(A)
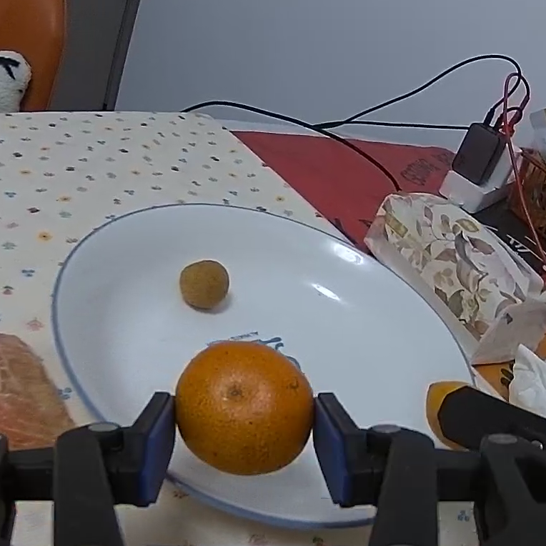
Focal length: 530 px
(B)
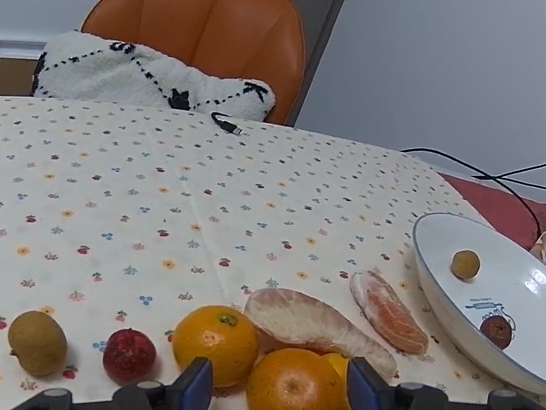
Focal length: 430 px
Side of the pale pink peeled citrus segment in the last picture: right.
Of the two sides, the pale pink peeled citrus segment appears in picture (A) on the left.
